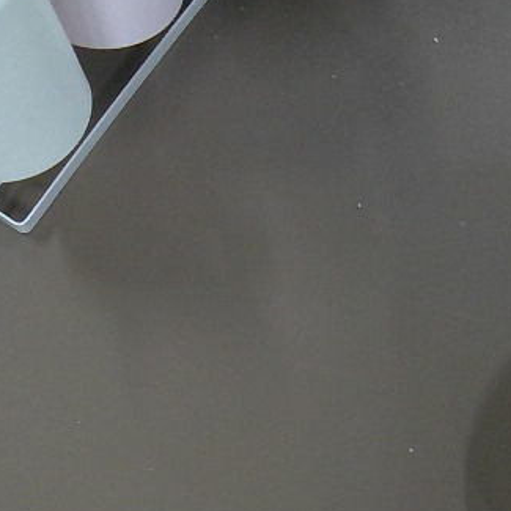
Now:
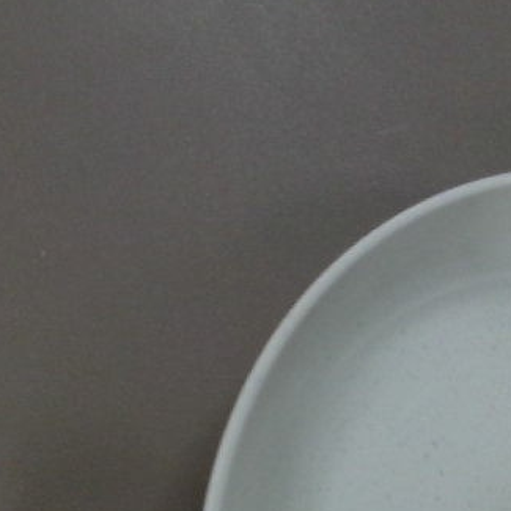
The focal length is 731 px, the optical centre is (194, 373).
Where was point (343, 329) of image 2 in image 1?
out of view
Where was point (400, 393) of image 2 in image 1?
out of view
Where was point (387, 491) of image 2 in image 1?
out of view
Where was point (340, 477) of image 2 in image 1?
out of view
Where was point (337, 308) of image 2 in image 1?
out of view
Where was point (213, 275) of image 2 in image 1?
out of view
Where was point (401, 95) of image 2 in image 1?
out of view
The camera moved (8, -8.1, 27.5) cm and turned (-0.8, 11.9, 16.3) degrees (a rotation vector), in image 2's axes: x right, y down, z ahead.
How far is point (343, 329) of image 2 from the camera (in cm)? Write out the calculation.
In image 1: out of view, so can't triangulate
Depth ≈ 16.9 cm
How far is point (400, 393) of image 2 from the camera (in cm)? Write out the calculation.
In image 1: out of view, so can't triangulate
Depth ≈ 17.8 cm
